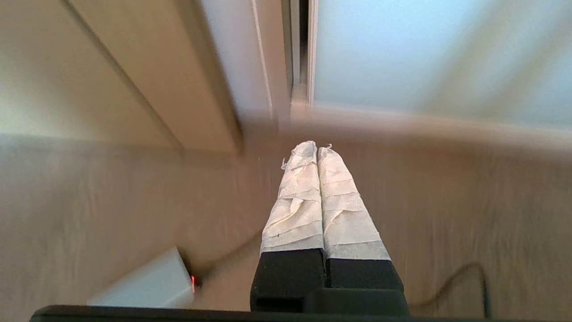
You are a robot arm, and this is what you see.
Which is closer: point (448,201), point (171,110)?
Point (171,110).
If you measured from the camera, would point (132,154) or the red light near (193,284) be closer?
The red light near (193,284).
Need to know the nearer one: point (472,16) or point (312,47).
Point (472,16).
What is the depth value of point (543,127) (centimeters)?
73.9 centimetres.
